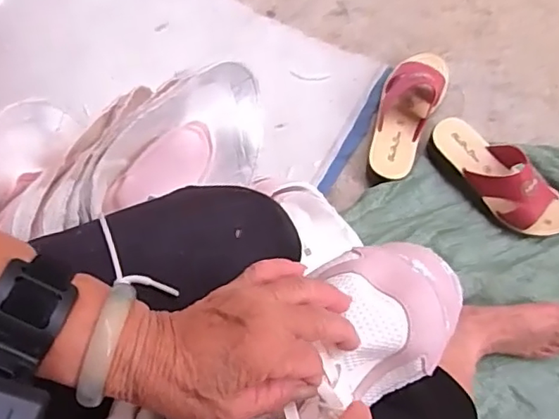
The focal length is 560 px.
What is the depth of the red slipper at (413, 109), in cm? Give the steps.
Opposite edges: (433, 53), (377, 176)
Real size across the line of sight ≈ 20.1 cm
Apparent size = sqrt((433 - 377)^2 + (176 - 53)^2) = 135 px
Distance = focal length * real size / apparent size = 560 * 20.1 / 135 = 83.4 cm
